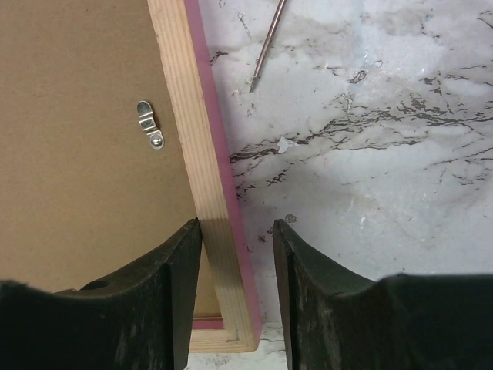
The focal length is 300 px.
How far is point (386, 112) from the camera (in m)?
0.133
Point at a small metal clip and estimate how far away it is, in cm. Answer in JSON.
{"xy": [148, 123], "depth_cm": 15.3}
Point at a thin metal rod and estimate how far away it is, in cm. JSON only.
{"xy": [278, 17], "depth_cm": 13.1}
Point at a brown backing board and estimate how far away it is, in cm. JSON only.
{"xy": [91, 198], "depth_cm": 17.2}
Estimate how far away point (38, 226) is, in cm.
18.5
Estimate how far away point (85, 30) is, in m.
0.147
